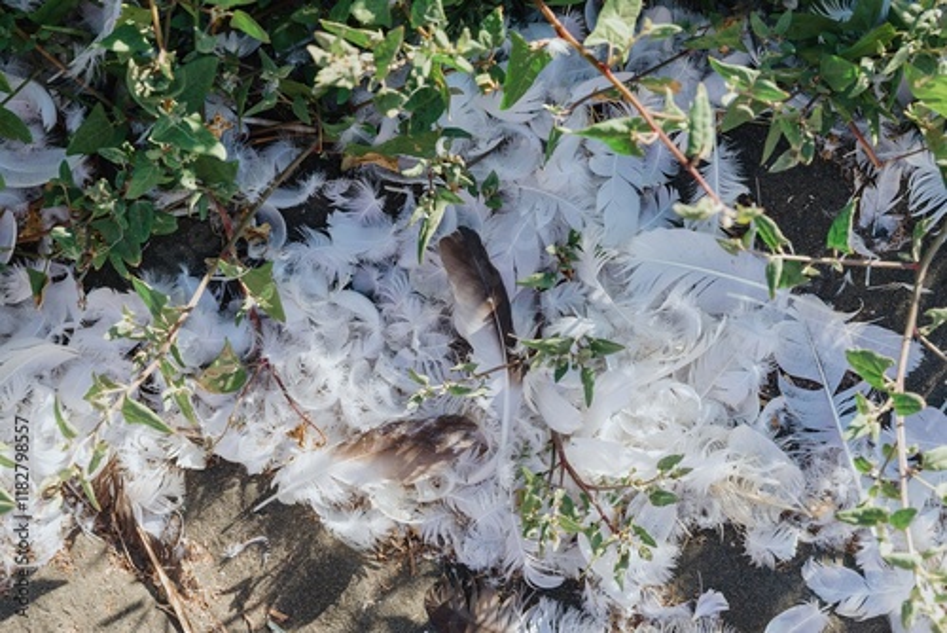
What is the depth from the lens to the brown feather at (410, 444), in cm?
93.4
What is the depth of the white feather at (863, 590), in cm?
95.8
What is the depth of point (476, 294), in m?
0.914
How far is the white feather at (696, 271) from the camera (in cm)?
92.5
